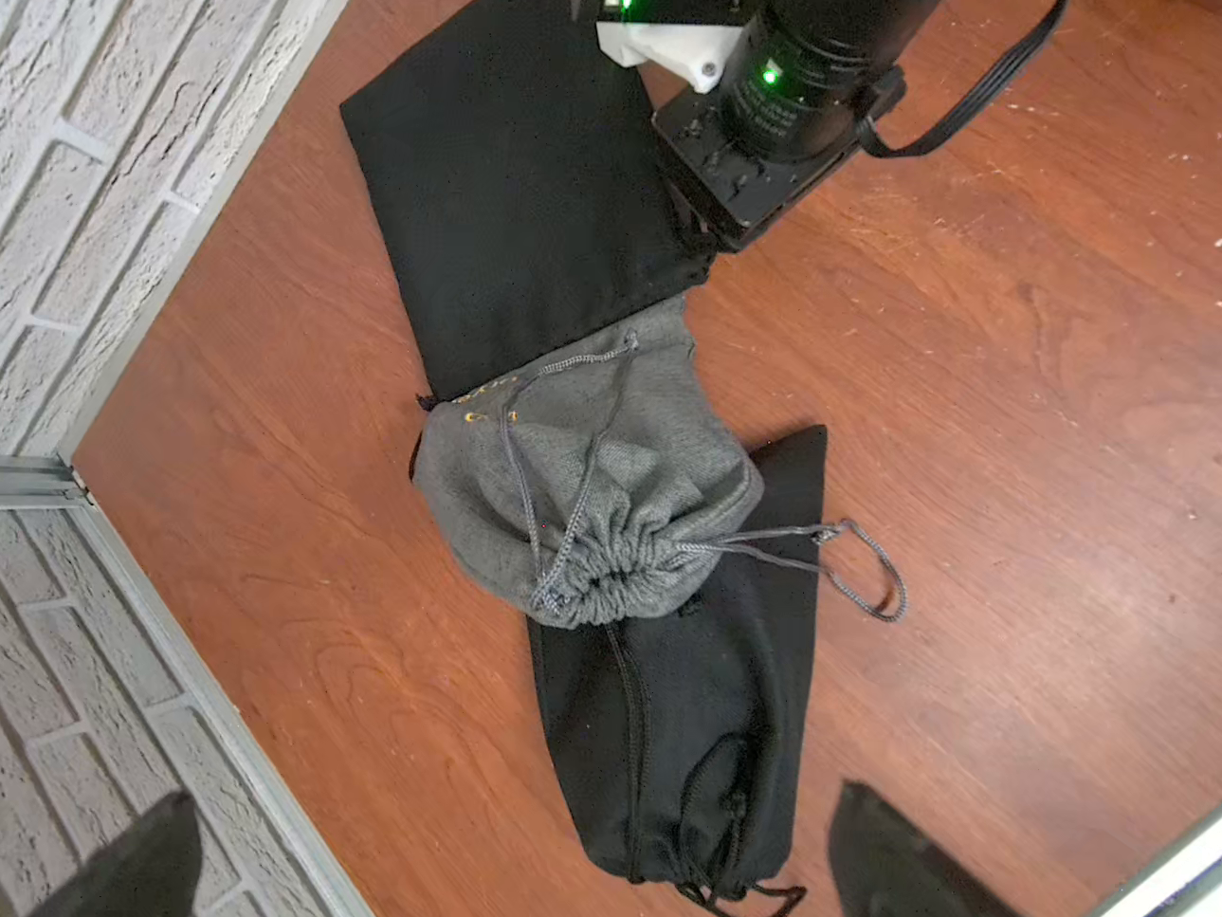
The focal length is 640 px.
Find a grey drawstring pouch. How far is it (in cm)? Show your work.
Location: (590, 488)
Opposite edges: (453, 555), (726, 429)
Apparent size = sqrt((726 - 453)^2 + (555 - 429)^2) = 301 px
True size ≈ 17.2 cm
Distance from the camera = focal length * true size / apparent size = 640 * 17.2 / 301 = 36.6 cm
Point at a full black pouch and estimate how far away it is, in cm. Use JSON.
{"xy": [680, 744], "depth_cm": 32.0}
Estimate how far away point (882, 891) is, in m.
0.081
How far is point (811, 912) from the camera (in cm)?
35.3
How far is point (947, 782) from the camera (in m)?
0.333
